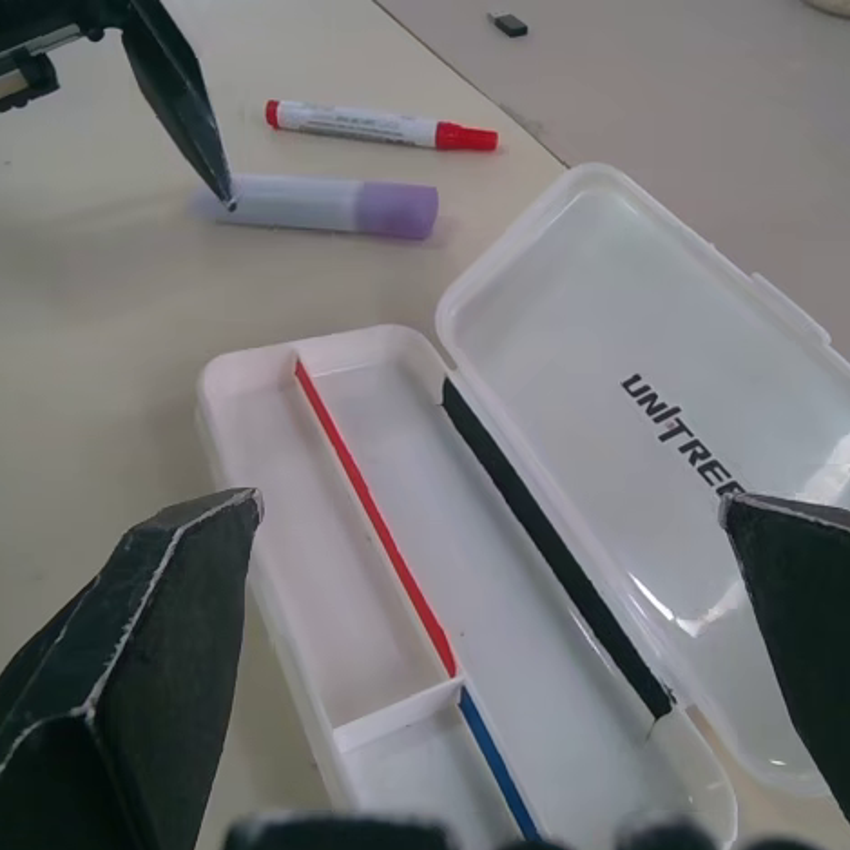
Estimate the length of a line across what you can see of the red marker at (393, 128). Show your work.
Actual size ≈ 12.5 cm
Edges: (265, 112), (497, 141)
Size in the image = sqrt((497 - 265)^2 + (141 - 112)^2) = 234 px
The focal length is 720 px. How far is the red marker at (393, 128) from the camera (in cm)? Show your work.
Depth = focal length * actual size / size in the image = 720 * 12.5 / 234 = 38.5 cm
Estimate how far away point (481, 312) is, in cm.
25.9
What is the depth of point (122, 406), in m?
0.261
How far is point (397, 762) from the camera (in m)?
0.185
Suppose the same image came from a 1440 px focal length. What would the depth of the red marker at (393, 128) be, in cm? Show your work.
Depth = focal length * actual size / size in the image = 1440 * 12.5 / 234 = 76.9 cm
